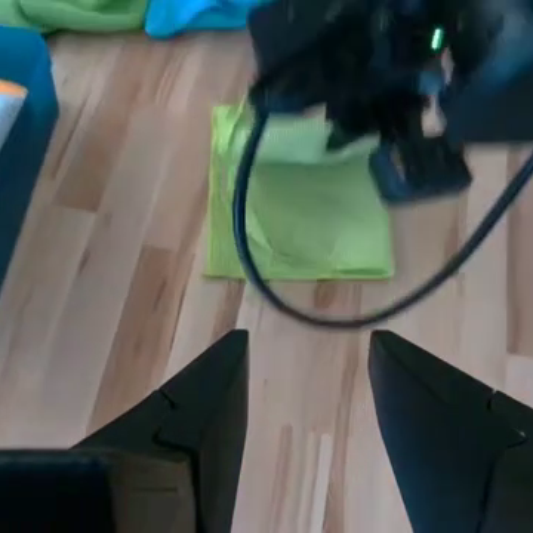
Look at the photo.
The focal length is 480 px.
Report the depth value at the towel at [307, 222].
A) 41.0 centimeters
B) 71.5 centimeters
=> A)
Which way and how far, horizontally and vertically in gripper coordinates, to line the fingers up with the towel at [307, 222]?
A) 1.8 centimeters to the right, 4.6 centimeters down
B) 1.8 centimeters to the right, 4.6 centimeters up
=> A)
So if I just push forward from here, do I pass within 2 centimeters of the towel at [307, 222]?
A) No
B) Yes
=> A)
